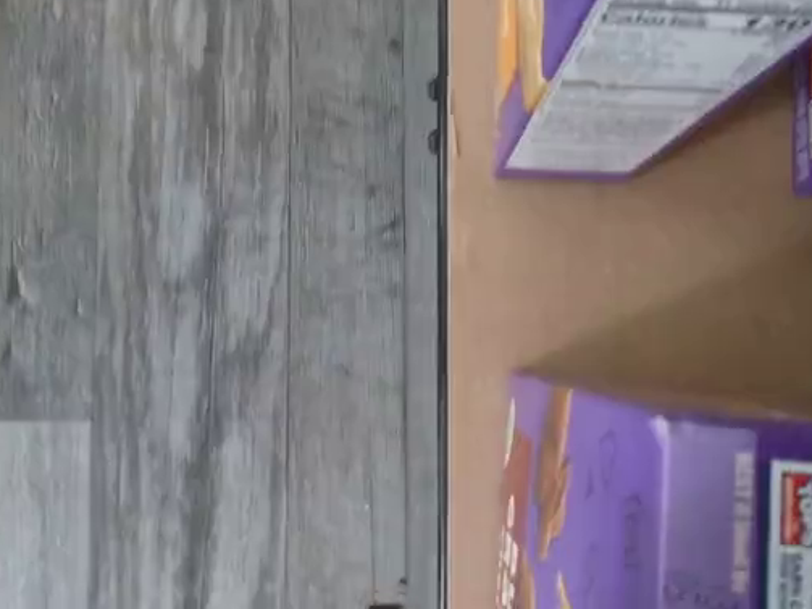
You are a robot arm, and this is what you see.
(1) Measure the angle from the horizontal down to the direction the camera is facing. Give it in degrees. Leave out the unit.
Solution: 86
